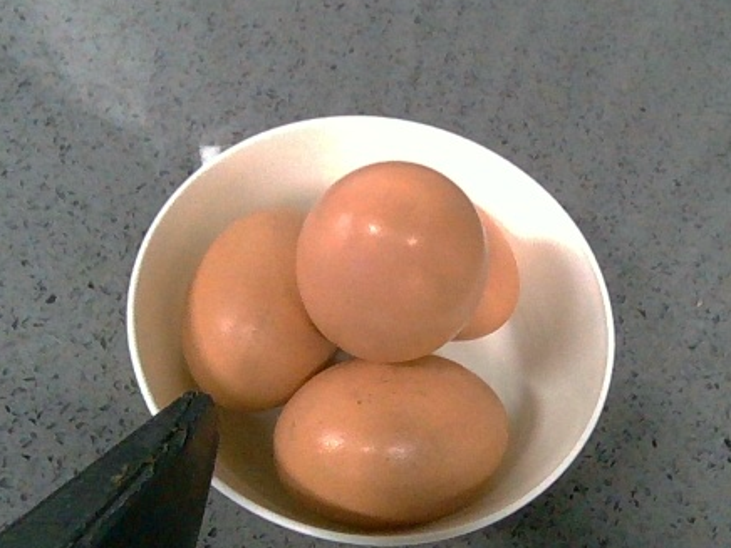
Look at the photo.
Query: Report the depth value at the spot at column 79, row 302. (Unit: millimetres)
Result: 204 mm
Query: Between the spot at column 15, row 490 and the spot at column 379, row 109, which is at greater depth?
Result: the spot at column 379, row 109
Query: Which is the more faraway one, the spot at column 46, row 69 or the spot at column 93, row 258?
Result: the spot at column 46, row 69
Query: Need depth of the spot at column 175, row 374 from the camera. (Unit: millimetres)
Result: 159 mm
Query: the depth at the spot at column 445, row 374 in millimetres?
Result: 156 mm
